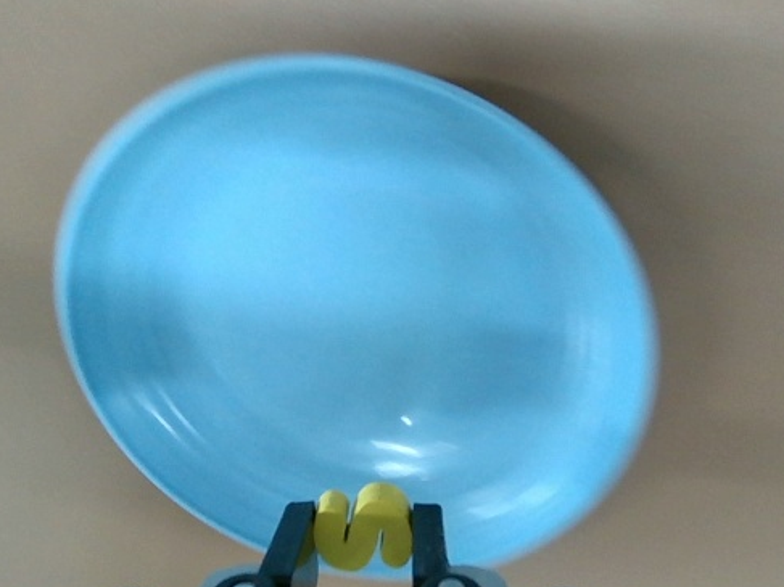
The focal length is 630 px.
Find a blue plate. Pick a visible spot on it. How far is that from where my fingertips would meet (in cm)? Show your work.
Where the fingertips would meet: at (361, 538), depth ≈ 16.4 cm
Blue plate: at (337, 279), depth ≈ 21.2 cm
Ahead = object depth - fingertip depth = 21.2 - 16.4 = 4.8 cm
Right of the fingertips ≈ -1.1 cm
Down from the fingertips ≈ -7.0 cm
Distance = √(ahead² + right² + down²) = √(4.8² + (-1.1)² + (-7.0)²) = 8.6 cm
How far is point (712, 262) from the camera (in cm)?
19.7
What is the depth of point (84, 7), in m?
0.19
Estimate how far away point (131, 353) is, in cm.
22.6
